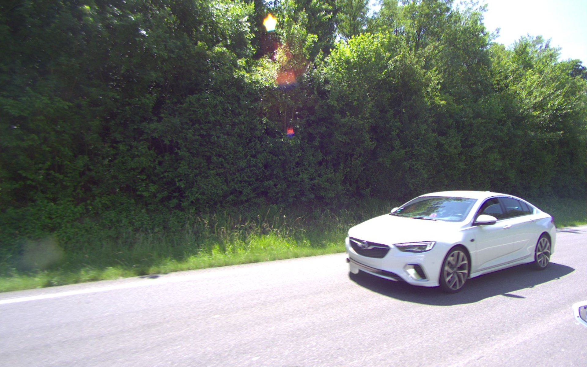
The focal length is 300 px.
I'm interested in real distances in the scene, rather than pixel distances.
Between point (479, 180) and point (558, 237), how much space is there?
14.0 meters

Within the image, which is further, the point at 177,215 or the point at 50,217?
the point at 177,215

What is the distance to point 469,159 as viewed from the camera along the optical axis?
1775cm

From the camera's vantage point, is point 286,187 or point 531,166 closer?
point 286,187

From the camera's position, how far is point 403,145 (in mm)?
14750

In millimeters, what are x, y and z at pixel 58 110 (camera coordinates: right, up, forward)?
(-6305, 1933, 8013)

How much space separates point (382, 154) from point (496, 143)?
34.2 feet

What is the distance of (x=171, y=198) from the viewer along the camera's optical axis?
9.55m

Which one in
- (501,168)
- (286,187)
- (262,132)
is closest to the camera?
(262,132)

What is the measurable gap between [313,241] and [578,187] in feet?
96.9

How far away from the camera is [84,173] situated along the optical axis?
9.23 metres

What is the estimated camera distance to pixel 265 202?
11745 mm

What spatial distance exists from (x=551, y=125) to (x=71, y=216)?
28.2 meters

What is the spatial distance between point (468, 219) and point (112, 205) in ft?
30.1

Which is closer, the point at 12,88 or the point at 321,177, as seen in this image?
the point at 12,88

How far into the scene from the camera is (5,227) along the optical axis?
7.40 m

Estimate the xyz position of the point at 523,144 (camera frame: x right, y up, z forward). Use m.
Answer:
(16.12, 2.83, 21.32)

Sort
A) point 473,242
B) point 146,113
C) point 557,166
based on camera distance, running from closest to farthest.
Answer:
point 473,242, point 146,113, point 557,166

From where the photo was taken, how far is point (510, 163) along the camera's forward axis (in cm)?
2040

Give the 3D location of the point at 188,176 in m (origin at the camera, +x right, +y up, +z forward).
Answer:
(-3.45, 0.30, 9.69)

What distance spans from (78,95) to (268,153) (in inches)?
243

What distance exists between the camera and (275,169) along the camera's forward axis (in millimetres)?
11221

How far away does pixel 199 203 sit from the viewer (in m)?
9.98
